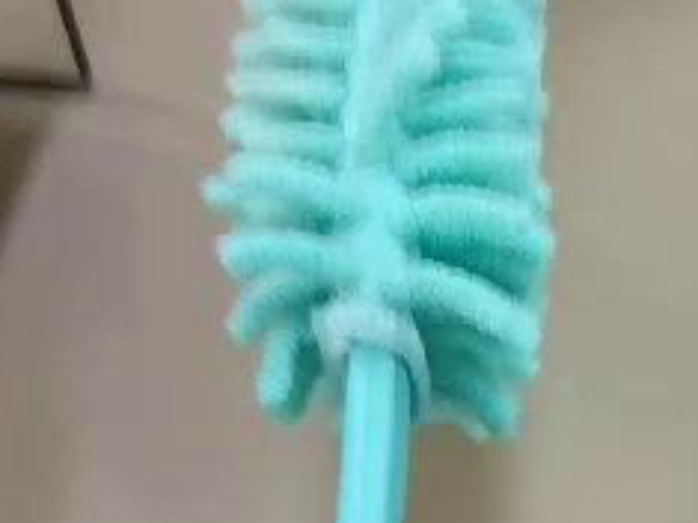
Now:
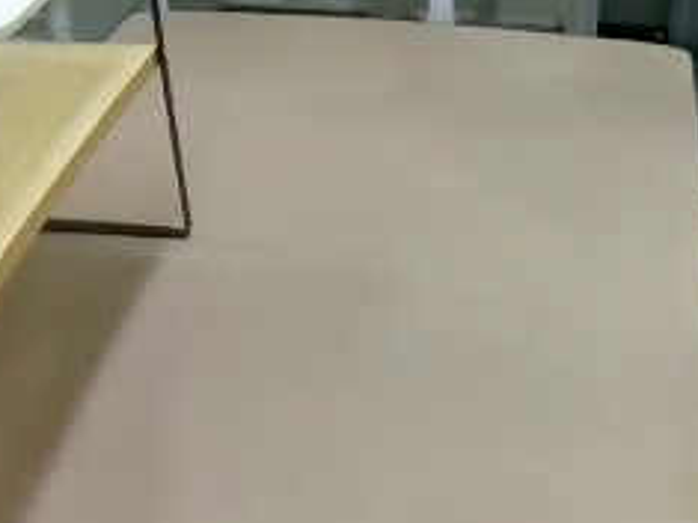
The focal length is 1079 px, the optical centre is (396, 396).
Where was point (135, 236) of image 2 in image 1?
[23, 89]
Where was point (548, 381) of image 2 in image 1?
[554, 348]
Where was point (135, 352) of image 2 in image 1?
[18, 286]
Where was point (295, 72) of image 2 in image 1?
out of view
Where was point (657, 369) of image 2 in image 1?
[697, 334]
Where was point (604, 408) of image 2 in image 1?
[625, 395]
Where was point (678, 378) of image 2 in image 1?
out of view
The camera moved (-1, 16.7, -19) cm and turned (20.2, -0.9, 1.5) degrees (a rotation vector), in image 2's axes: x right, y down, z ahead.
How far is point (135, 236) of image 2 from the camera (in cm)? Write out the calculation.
In image 1: (23, 89)
Lens distortion: too large to triangulate
Depth ≈ 81.2 cm
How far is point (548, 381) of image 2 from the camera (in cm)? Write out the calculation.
In image 1: (554, 348)
Lens distortion: small
Corrected for the turn = (554, 348) rotated by (-20.2, 0.9, -1.5) degrees = (583, 735)
Disparity in y = 735 − 381 = 354 px
Pixels from centre = 735 − 396 = 339 px
Depth = (focal length × move down − pixels from centre × move ahead) / disparity = (1079 × 16.7 − 339 × (-19)) / 354 = (18019.3 − (-6441)) / 354 = 24460.3 / 354 = 69.1 cm
